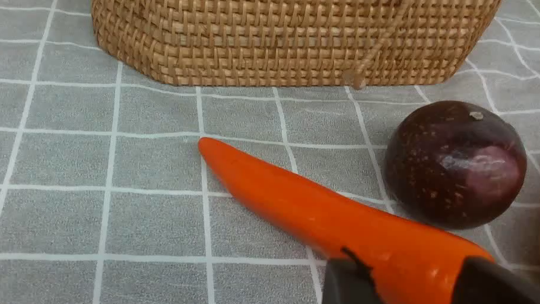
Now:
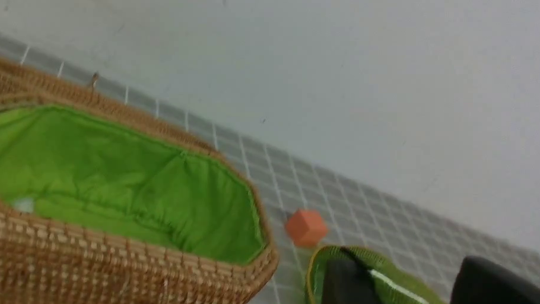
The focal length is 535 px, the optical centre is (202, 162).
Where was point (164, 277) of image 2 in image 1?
out of view
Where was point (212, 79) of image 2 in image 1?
out of view
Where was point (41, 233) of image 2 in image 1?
out of view
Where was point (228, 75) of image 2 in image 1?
out of view
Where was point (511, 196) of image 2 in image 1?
out of view
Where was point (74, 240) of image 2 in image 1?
out of view
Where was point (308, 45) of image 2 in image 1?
out of view
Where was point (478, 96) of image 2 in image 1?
out of view
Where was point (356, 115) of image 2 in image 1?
out of view
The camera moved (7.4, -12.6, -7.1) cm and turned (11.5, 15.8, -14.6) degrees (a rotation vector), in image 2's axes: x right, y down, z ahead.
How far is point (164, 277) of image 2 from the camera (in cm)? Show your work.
In image 1: out of view, so can't triangulate
Depth by eye ~ 37.3 cm
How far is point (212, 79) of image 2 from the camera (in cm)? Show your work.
In image 1: out of view, so can't triangulate
Depth by eye ~ 79.4 cm
